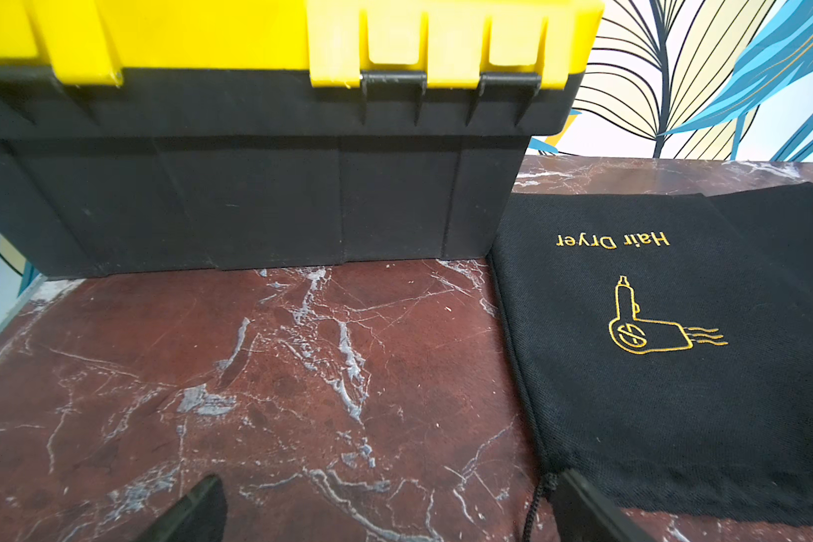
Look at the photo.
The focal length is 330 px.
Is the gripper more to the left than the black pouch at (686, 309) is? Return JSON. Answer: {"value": true}
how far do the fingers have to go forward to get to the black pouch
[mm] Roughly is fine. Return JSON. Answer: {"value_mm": 148}
